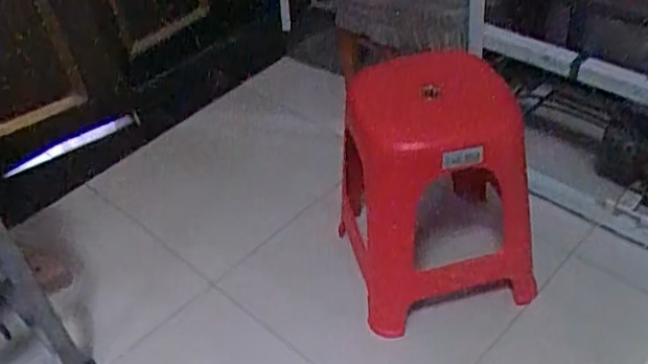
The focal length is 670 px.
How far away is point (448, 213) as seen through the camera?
1.45 metres

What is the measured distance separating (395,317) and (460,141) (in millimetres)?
506

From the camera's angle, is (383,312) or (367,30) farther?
(367,30)

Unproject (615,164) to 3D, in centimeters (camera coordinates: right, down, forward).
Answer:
(81.8, -4.8, 189.3)

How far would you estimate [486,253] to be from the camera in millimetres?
1499

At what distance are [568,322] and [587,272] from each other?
0.464ft

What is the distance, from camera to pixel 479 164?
136.1 centimetres

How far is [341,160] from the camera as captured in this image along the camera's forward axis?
5.868 feet

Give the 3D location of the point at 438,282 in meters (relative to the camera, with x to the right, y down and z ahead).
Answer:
(0.264, 0.232, 1.551)

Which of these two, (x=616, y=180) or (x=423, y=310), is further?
(x=616, y=180)

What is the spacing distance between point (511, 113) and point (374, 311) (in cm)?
59.6

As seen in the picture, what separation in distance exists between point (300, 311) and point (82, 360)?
0.54 m

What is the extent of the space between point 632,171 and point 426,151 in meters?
0.81

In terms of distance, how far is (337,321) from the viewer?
5.608 ft

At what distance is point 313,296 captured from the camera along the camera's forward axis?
1738 mm

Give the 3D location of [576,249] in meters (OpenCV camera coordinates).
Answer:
(0.673, 0.180, 1.796)

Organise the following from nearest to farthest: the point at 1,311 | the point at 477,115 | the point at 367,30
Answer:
the point at 477,115 < the point at 1,311 < the point at 367,30

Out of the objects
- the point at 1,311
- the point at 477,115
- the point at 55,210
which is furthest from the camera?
the point at 55,210

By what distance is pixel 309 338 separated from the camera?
169.4cm

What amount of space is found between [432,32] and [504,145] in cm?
75.3

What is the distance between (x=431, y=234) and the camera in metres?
1.50

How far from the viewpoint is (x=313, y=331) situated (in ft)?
5.59
